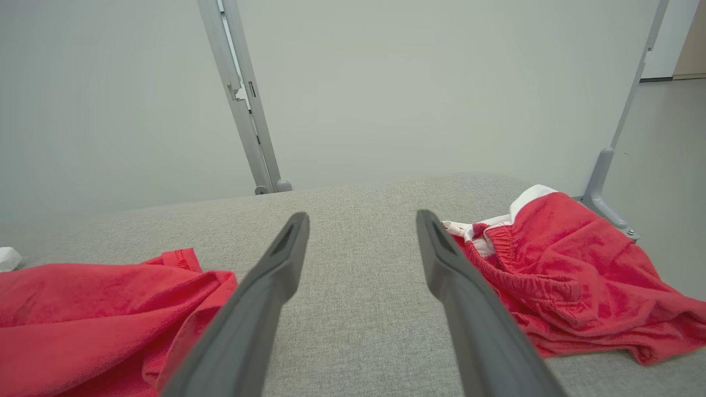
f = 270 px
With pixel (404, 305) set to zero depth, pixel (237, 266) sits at fifty-five millimetres.
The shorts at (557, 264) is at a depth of two hundred two millimetres.
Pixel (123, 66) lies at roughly five hundred eighty-eight millimetres from the camera.
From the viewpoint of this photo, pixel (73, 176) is seven hundred six millimetres away.
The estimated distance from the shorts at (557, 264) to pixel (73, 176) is one thousand forty-six millimetres.
